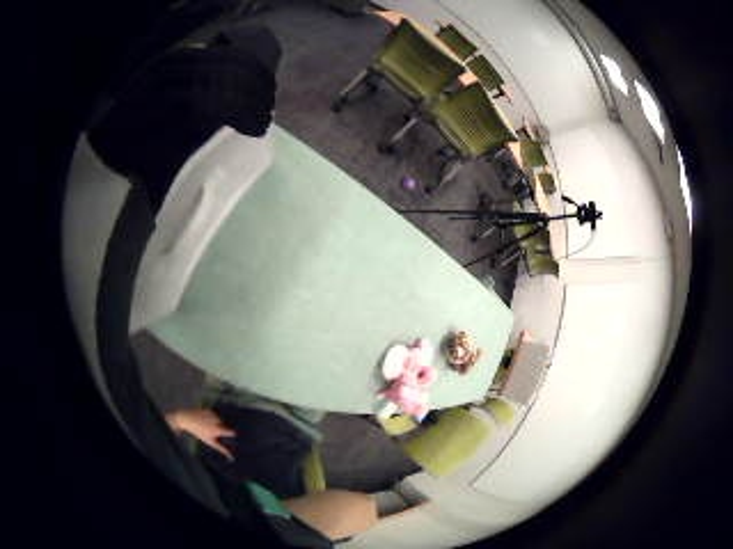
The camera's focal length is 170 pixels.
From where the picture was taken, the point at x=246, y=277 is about 0.215 meters away.
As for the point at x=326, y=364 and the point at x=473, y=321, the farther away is the point at x=473, y=321.
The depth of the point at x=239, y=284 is 0.209 meters.
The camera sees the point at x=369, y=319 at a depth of 0.321 meters.
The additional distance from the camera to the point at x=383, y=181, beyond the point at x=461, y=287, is 0.700 meters.
